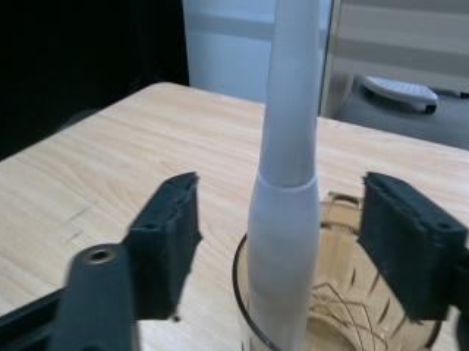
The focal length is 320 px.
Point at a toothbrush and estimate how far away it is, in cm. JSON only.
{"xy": [285, 212], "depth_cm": 8.7}
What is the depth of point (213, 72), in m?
1.553
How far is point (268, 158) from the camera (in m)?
0.083
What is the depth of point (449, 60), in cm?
112.6
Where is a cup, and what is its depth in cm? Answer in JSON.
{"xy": [358, 319], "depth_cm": 18.3}
